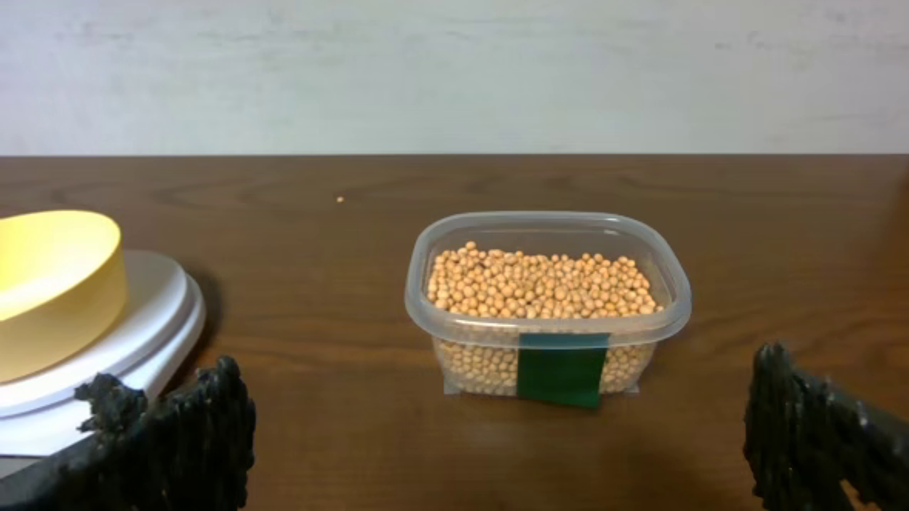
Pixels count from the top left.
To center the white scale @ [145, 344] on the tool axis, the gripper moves 7.9 inches left and 4.3 inches down.
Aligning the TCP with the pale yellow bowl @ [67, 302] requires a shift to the left.
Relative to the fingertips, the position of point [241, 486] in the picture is lower.
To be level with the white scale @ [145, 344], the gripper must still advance 6.4 inches.
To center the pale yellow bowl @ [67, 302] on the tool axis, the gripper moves 8.6 inches left and 2.7 inches down.
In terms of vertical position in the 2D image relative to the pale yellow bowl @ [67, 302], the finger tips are further down.
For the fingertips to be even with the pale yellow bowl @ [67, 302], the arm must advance 5.7 inches.
